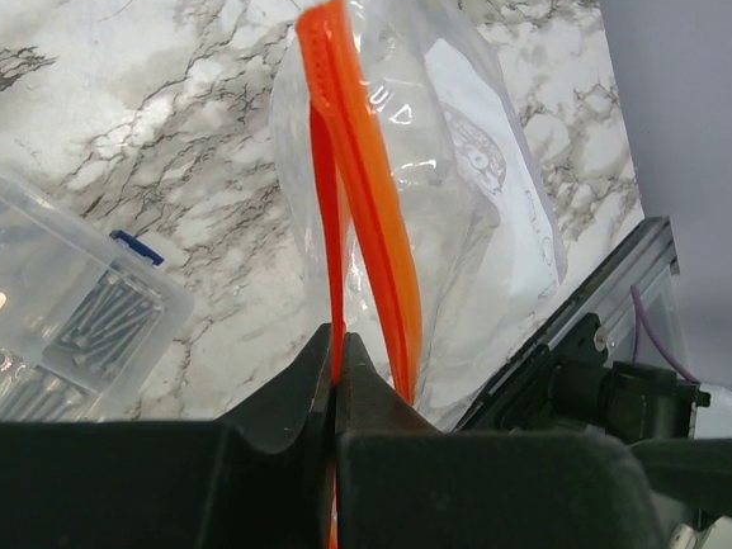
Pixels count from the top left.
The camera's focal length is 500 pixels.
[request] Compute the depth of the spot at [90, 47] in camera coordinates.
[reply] 27.0 centimeters
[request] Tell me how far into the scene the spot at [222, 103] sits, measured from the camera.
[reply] 31.5 centimeters
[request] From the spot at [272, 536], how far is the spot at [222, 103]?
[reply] 30.5 centimeters
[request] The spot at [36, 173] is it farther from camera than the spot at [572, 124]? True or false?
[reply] false
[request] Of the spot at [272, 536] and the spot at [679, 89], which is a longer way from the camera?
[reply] the spot at [679, 89]
